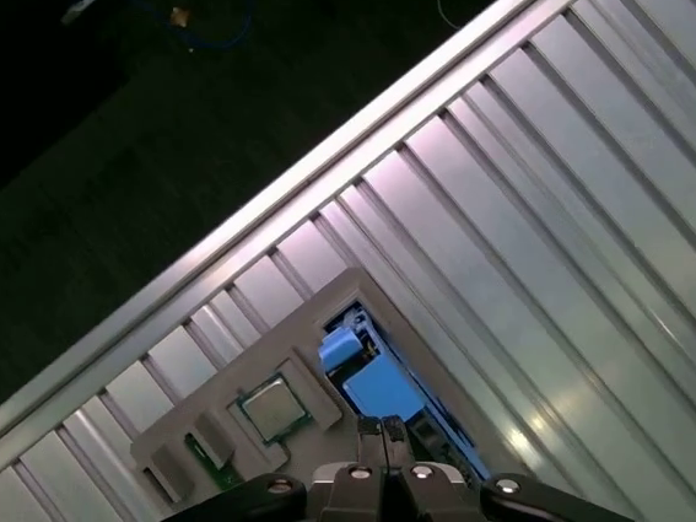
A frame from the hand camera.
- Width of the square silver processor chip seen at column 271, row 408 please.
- about 1.3 inches
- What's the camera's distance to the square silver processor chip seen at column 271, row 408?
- about 12.7 inches
